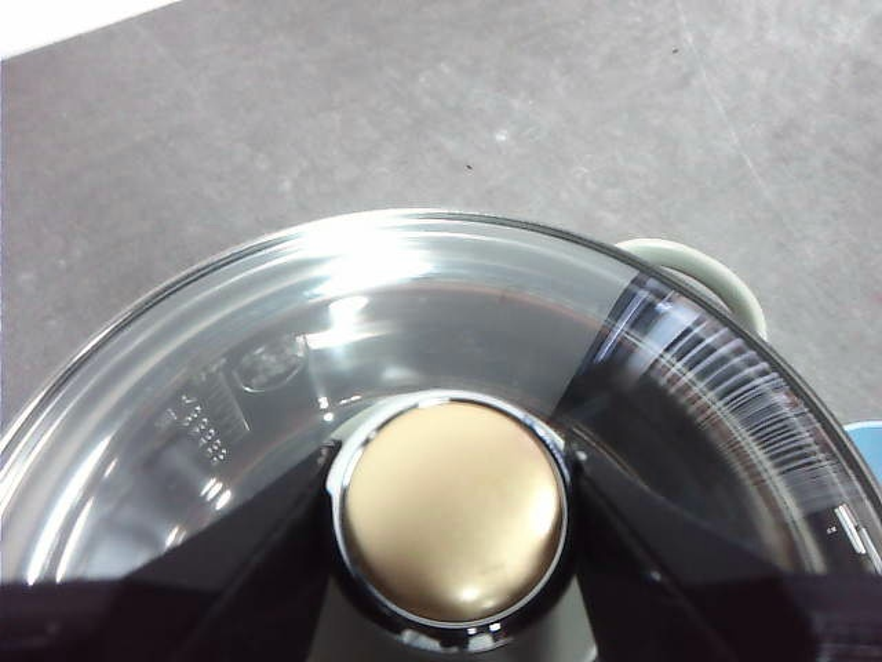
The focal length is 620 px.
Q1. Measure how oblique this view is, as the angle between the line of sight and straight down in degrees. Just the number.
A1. 32

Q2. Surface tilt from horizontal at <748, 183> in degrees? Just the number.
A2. 0

